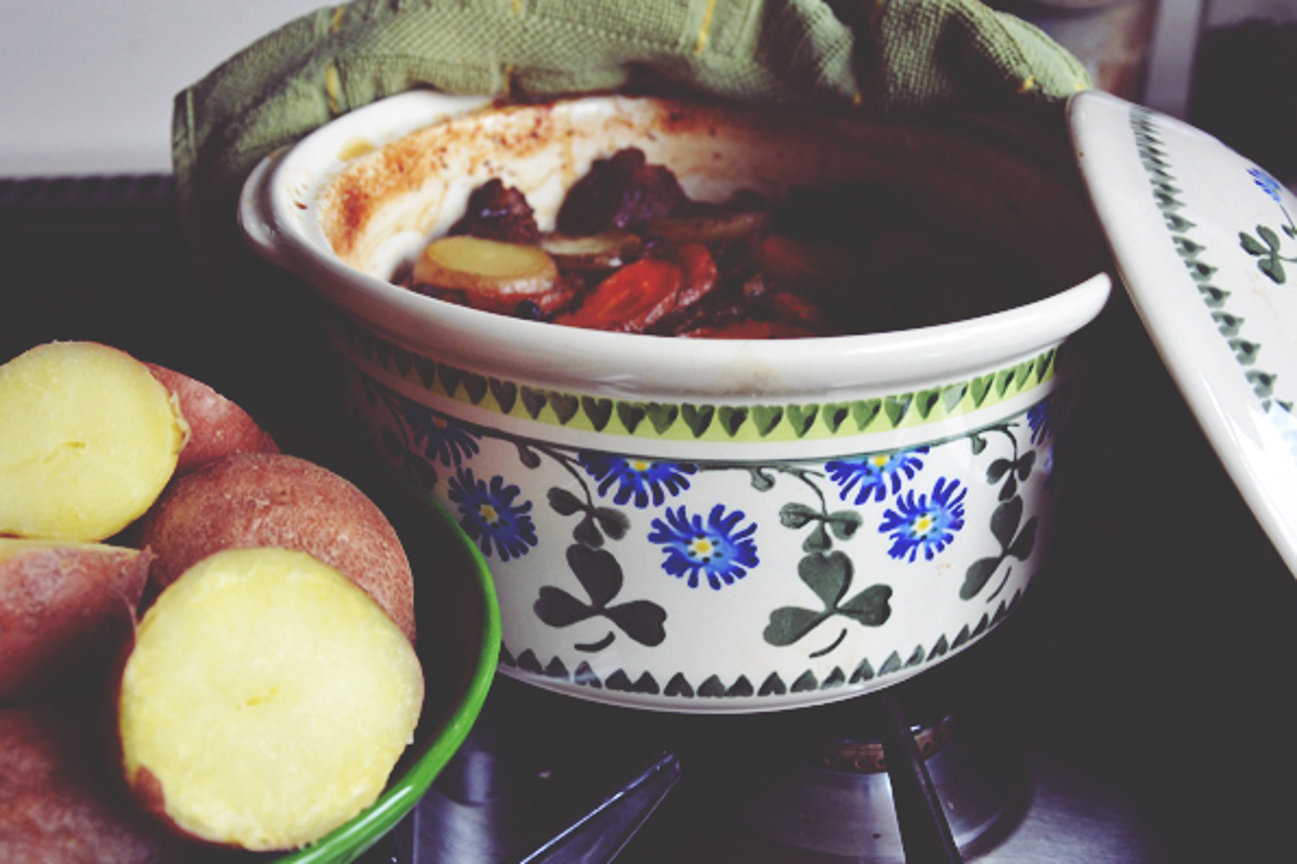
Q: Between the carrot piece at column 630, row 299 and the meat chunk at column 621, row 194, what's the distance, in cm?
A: 7.2 cm
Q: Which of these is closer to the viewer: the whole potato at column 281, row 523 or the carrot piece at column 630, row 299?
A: the whole potato
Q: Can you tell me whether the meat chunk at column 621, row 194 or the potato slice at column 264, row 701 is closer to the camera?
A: the potato slice
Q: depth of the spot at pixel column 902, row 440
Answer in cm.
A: 40.3 cm
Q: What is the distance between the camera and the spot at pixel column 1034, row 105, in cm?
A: 50.3 cm
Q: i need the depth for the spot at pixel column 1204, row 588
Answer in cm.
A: 47.7 cm
